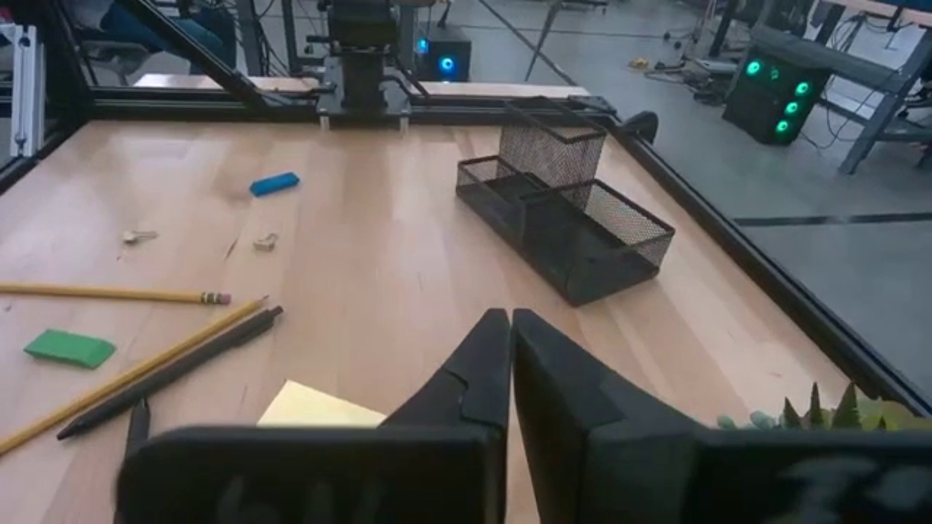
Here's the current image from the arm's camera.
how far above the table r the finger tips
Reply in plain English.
The tool tip's height over the table is 18.7 cm.

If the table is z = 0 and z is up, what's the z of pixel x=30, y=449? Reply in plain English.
Relative to the table, the height of pixel x=30, y=449 is 0.0 cm.

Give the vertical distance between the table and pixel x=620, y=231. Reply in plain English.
Pixel x=620, y=231 is 1.7 cm above the table.

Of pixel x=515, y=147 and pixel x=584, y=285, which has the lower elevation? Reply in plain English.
Of pixel x=515, y=147 and pixel x=584, y=285, pixel x=584, y=285 is lower.

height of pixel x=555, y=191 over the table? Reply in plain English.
Relative to the table, the height of pixel x=555, y=191 is 4.5 cm.

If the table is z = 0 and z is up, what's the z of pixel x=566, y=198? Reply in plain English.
Pixel x=566, y=198 is 3.3 cm above the table.

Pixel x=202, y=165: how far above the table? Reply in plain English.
Measured up from the table, pixel x=202, y=165 is at 0.0 cm.

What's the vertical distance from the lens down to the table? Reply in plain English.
The camera is 26.8 cm above the table.

